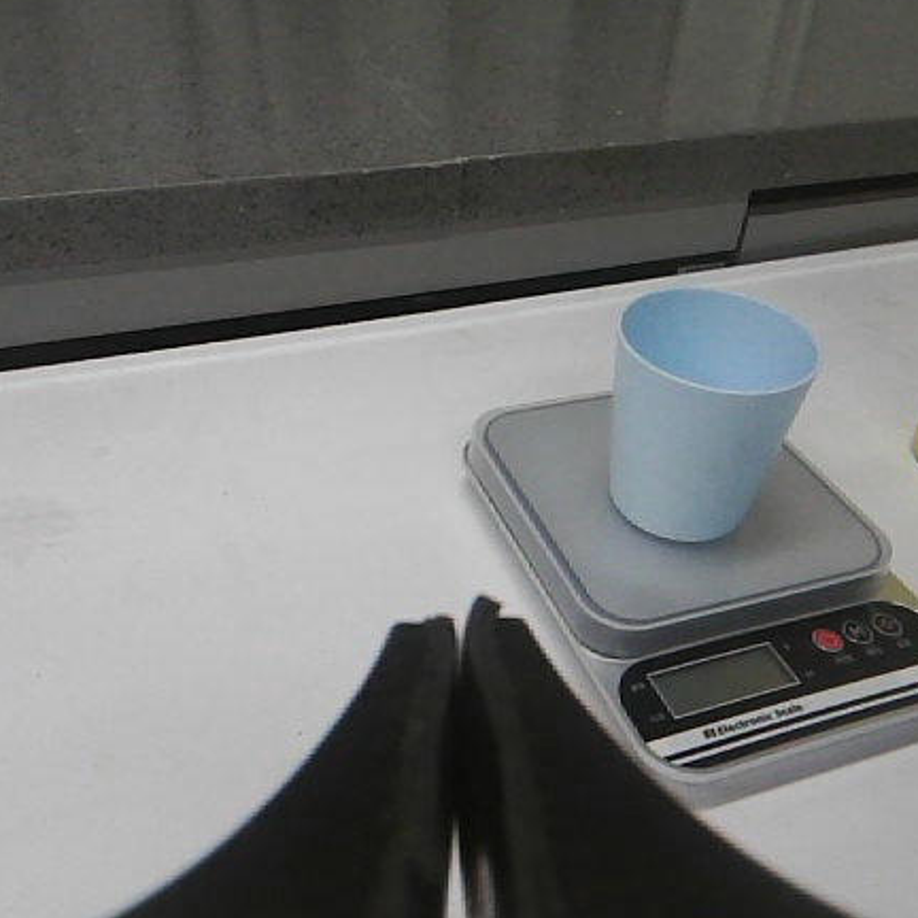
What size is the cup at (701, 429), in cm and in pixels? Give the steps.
Physical size ~ 10.1 cm
Opposite edges: (679, 540), (728, 295)
Size in the image = sqrt((728 - 679)**2 + (540 - 295)**2) = 250 px
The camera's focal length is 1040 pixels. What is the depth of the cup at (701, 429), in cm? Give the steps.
Distance from the camera = focal length * physical size / size in the image = 1040 * 10.1 / 250 = 42.0 cm
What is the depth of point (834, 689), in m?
0.386
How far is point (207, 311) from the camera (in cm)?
58.7
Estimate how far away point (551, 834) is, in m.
0.074
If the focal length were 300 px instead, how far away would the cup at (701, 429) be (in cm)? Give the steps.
Distance from the camera = focal length * physical size / size in the image = 300 * 10.1 / 250 = 12.1 cm
